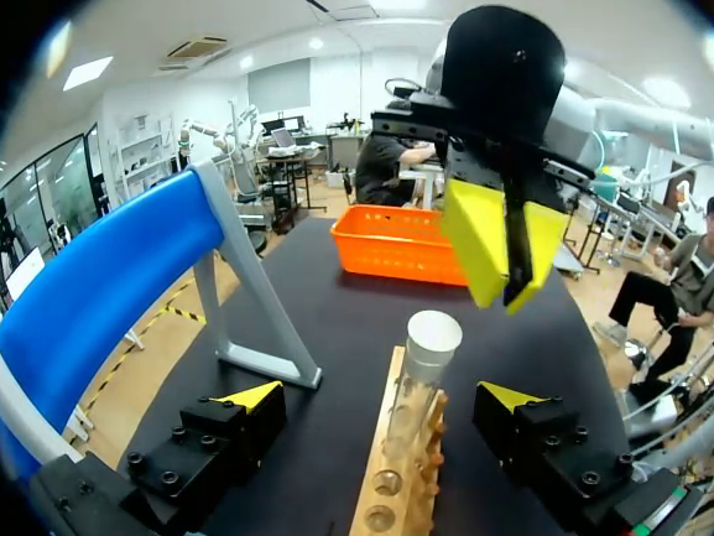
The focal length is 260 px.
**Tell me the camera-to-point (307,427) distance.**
about 257 mm

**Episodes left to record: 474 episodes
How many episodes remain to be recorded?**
There are 474 episodes left to record.

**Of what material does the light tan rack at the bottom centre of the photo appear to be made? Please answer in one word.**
Wood

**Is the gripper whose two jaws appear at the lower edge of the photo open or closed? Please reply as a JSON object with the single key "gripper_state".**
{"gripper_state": "open"}

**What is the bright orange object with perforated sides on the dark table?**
A plastic basket

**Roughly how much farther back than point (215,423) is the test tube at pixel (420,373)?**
about 46 mm

